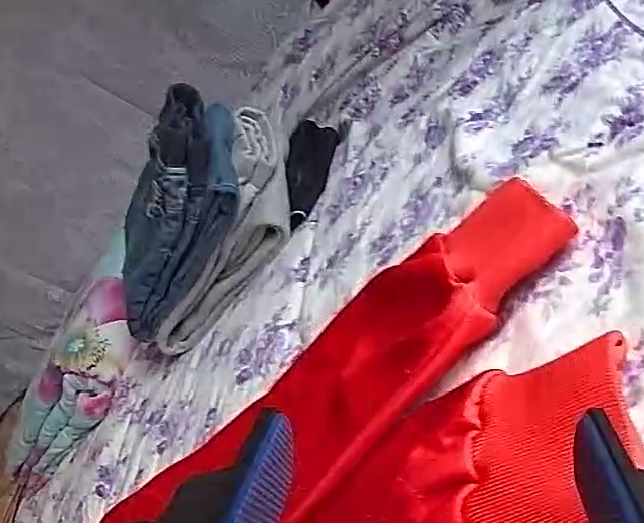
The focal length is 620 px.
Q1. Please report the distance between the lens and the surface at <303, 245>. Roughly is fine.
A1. around 59 centimetres

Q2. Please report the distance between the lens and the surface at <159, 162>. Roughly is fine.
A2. around 62 centimetres

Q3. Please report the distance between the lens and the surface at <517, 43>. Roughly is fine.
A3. around 46 centimetres

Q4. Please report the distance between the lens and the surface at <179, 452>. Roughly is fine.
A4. around 52 centimetres

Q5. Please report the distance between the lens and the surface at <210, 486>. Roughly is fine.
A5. around 10 centimetres

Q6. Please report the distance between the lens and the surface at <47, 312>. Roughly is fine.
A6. around 132 centimetres

